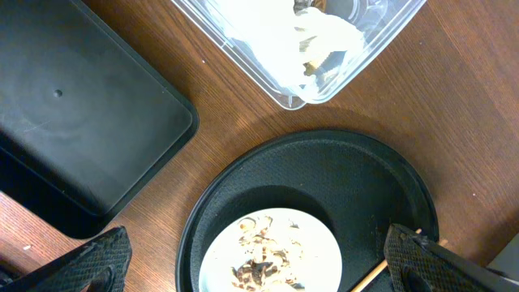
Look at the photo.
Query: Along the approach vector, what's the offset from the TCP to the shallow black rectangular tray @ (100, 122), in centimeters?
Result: Approx. 20.2 cm.
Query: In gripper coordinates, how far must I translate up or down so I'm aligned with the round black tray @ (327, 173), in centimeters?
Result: Down 11.2 cm.
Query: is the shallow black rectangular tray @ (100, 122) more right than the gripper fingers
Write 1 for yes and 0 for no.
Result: 0
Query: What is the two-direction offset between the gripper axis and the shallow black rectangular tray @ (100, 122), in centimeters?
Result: Left 17.9 cm, down 3.1 cm.
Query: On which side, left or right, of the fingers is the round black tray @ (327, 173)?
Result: Right.
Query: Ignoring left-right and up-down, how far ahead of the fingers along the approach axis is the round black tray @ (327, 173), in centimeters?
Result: Approx. 22.6 cm.
